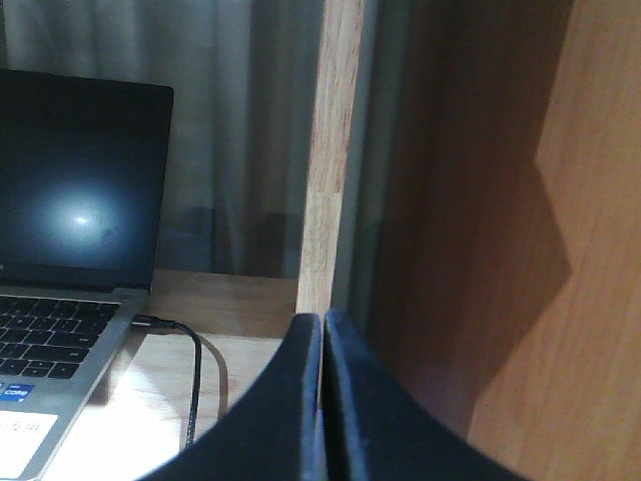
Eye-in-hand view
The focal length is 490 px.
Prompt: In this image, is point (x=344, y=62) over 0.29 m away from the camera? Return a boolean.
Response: False

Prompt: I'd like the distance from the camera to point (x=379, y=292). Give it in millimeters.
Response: Approximately 773 mm

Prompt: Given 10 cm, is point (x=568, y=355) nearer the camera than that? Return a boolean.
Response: False

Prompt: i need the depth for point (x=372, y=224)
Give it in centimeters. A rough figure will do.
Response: Approximately 74 cm

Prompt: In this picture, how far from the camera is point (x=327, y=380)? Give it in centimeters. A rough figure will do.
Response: Approximately 10 cm

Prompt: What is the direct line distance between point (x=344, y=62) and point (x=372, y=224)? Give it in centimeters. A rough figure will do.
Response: Approximately 53 cm

